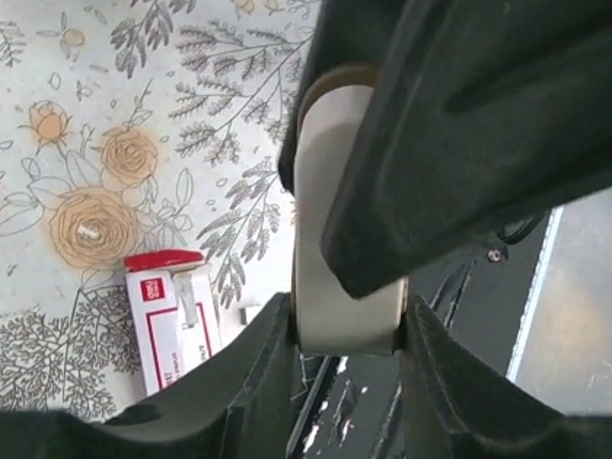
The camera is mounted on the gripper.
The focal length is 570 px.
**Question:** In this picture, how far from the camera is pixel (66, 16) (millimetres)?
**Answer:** 293

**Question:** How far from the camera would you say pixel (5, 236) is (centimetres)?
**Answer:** 26.3

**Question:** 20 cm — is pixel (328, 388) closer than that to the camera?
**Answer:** no

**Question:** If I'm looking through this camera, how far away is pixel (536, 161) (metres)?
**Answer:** 0.087

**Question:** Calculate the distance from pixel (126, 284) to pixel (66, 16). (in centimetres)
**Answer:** 13.7

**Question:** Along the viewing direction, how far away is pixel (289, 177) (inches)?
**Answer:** 6.1

